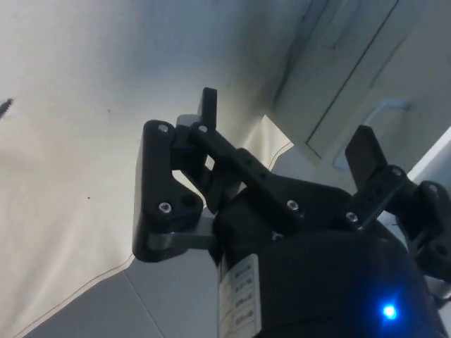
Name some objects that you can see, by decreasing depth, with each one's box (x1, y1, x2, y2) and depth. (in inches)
- white cabinet: [271, 0, 418, 157]; 20.1 in
- white cabinet: [307, 0, 427, 157]; 17.8 in
- beige cloth: [0, 0, 310, 338]; 16.1 in

